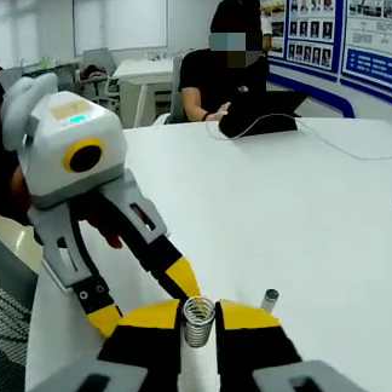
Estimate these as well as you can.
Which has the larger distance to the camera, the spot at pixel [126, 34] or the pin at [267, 303]?
The spot at pixel [126, 34]
What's the depth to the spot at pixel [301, 48], in cm?
278.8 cm
Which has the larger distance to the camera, the spot at pixel [257, 116] or the spot at pixel [374, 300]?
The spot at pixel [257, 116]
